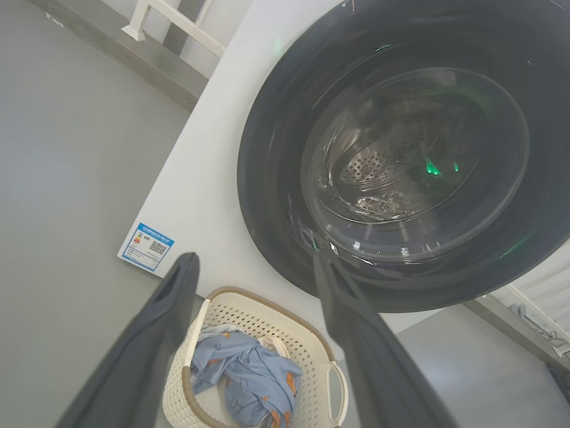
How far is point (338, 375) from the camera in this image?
1.737ft

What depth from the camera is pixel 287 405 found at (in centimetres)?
48.0

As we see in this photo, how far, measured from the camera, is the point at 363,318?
0.262ft

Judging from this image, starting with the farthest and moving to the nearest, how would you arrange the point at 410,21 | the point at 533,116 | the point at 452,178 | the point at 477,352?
the point at 477,352 → the point at 452,178 → the point at 533,116 → the point at 410,21

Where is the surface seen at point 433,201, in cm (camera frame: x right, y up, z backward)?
(24.1, 2.0, -49.1)

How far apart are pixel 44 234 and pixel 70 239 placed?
1.56 inches

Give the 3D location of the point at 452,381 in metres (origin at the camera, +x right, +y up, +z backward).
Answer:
(0.597, -0.602, -1.080)

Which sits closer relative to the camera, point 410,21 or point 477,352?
point 410,21

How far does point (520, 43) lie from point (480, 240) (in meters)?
0.278

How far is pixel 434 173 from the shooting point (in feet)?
1.518

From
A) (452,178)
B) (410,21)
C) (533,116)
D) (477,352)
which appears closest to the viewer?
(410,21)

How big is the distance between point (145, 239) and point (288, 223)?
0.816 feet

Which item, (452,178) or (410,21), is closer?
(410,21)

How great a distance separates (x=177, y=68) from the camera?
955 mm

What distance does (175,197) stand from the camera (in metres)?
0.432

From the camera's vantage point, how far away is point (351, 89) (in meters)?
0.341

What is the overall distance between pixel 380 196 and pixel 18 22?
1.082 meters

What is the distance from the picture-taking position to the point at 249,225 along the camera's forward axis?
429 mm

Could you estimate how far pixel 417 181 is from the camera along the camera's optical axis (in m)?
0.475

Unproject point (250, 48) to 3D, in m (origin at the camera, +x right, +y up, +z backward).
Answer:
(-0.038, 0.185, -0.320)

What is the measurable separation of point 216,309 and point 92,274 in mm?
224

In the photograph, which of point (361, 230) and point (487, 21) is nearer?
point (487, 21)

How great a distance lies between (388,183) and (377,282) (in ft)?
0.543
